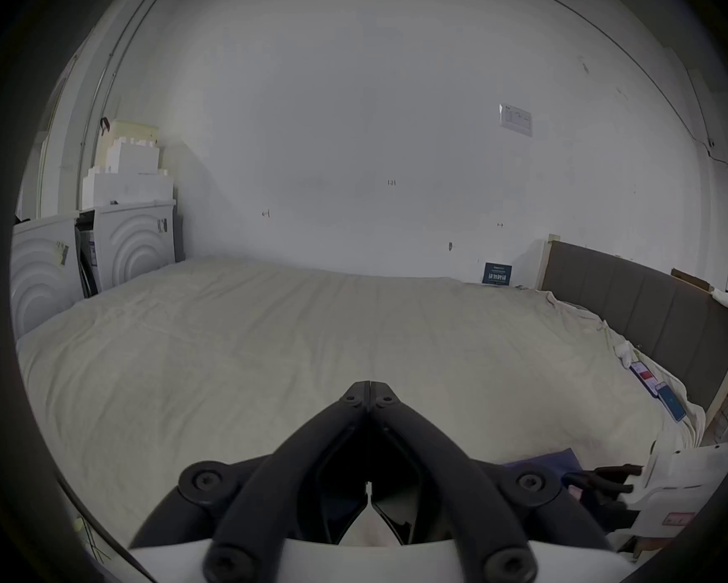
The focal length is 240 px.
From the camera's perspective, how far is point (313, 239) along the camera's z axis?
1169mm

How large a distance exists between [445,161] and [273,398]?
1.190 meters

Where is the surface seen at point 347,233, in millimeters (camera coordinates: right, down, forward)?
(-83, -288, 1153)

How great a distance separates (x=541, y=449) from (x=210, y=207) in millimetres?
1649

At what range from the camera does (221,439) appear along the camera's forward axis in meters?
0.249

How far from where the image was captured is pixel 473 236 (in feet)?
3.683

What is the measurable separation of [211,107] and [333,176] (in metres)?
0.954

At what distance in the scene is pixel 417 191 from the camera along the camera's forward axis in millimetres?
1069

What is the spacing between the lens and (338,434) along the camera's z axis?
0.230ft

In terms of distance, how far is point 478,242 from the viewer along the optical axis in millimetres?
1131

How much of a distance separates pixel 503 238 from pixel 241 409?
1332 millimetres

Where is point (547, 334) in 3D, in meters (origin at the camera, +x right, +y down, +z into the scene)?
(0.585, 0.144, 0.600)

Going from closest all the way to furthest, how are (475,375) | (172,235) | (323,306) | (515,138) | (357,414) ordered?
(357,414) → (475,375) → (323,306) → (515,138) → (172,235)

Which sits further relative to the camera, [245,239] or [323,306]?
[245,239]

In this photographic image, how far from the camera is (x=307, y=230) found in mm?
1158

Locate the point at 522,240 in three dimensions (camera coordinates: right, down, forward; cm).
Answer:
(88.6, -27.8, 110.7)

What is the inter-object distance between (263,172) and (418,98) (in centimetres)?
89.3

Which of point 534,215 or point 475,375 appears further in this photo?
point 534,215

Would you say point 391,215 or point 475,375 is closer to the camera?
point 475,375

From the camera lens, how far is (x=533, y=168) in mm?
968

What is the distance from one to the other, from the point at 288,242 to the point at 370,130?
709 millimetres

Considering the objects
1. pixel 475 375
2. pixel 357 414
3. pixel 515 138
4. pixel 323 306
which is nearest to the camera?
pixel 357 414

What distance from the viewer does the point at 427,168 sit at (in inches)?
40.50
